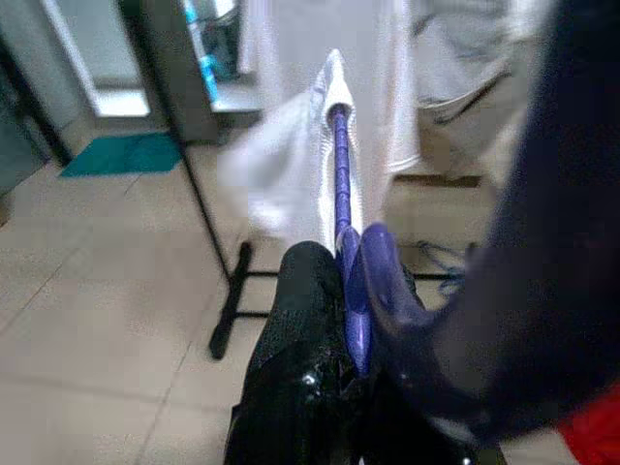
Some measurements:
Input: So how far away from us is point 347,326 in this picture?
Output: 8 centimetres.
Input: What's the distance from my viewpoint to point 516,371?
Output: 6 centimetres.
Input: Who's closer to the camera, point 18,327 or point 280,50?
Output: Point 280,50.
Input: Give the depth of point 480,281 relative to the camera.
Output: 6 centimetres.
